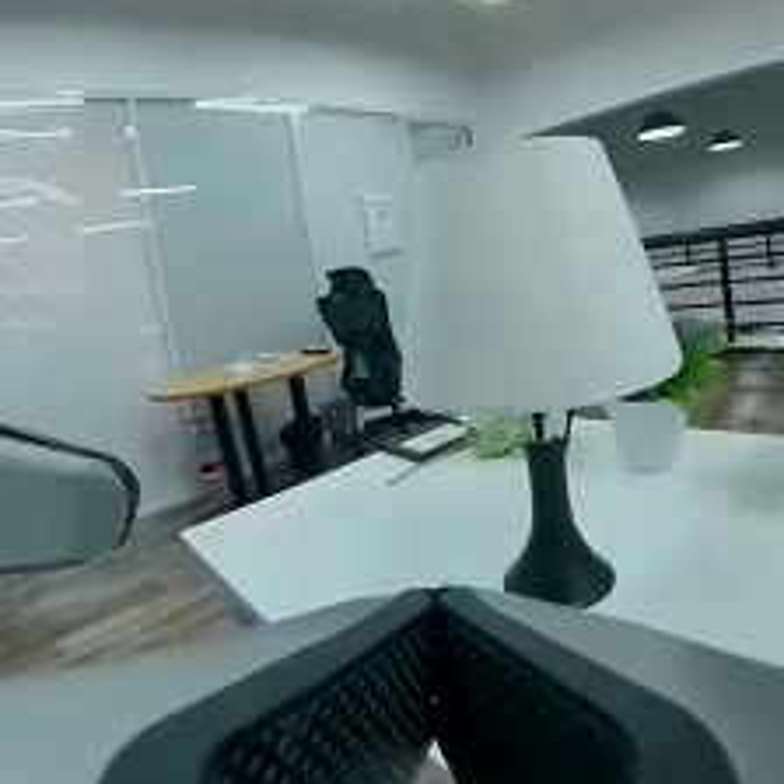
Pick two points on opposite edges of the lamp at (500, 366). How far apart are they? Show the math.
Physical size ≈ 16.9 cm
Edge pixels: (408, 361), (666, 376)
Size in the image = sqrt((666 - 408)^2 + (376 - 361)^2) = 258 px
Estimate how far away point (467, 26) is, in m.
4.516
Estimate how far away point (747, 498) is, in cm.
49.7
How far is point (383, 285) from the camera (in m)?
3.784
